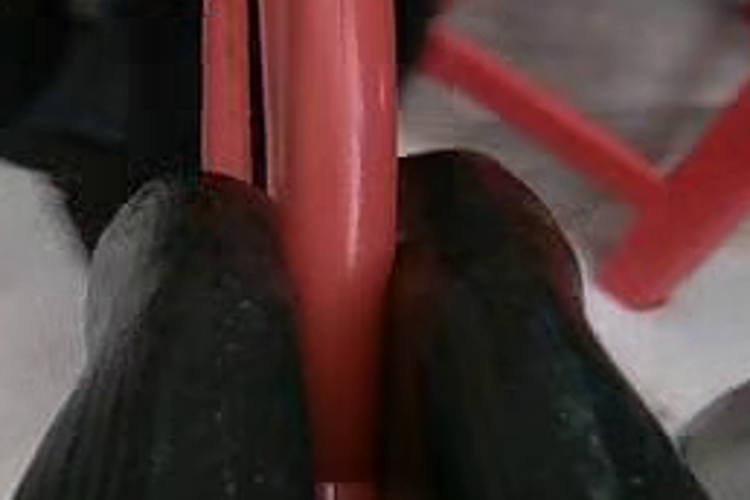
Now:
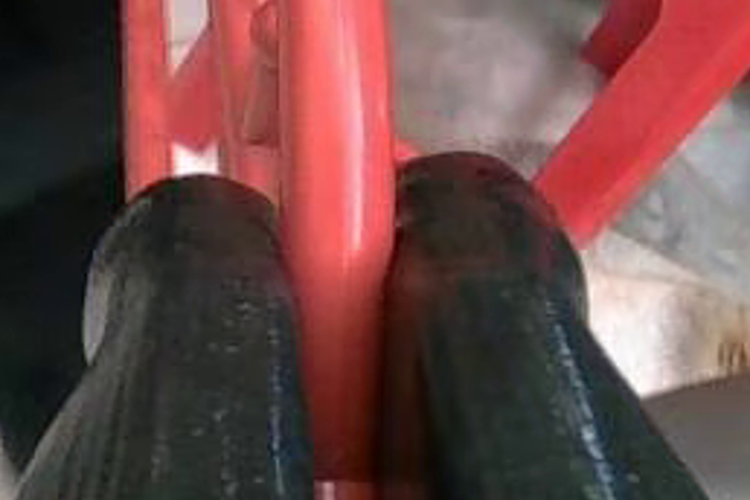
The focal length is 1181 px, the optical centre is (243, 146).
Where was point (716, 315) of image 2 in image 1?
out of view
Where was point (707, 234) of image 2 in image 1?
out of view
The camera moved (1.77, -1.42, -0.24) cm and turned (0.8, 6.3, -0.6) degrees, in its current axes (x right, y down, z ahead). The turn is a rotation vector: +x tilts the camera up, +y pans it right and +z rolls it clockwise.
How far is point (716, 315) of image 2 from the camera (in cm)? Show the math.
Same point in image 1: out of view, so can't triangulate
Depth ≈ 102.4 cm
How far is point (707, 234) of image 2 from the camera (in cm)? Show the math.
Same point in image 1: out of view, so can't triangulate
Depth ≈ 106.7 cm
